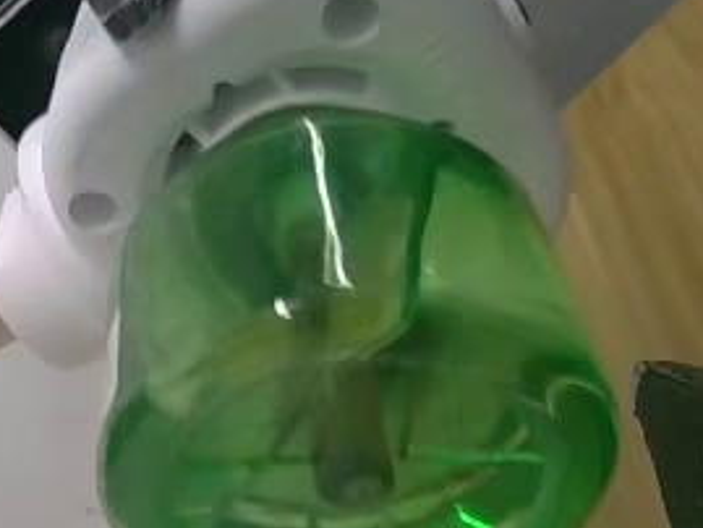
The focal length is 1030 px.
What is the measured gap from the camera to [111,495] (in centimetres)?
9.8

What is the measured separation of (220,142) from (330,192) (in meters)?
0.016

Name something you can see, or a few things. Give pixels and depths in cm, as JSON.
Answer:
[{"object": "bottle", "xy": [356, 398], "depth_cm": 9.5}]

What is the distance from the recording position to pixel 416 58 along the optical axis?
0.111 meters

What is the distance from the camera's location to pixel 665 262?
1.593ft

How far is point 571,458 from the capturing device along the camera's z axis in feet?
0.332

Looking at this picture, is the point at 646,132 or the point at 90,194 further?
the point at 646,132

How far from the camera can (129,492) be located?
9.7 cm

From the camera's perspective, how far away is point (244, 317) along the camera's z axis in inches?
3.66

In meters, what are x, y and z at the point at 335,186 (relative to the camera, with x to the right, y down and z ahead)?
(-0.002, -0.007, 0.100)

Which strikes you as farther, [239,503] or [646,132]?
[646,132]

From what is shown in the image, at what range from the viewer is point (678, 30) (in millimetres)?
610

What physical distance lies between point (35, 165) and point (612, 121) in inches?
20.25

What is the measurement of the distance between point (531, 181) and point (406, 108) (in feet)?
0.062

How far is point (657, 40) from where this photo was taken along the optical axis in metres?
0.619

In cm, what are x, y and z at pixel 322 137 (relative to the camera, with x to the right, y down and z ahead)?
(-0.3, -1.3, 10.3)

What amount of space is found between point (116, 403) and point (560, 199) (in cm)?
6.1
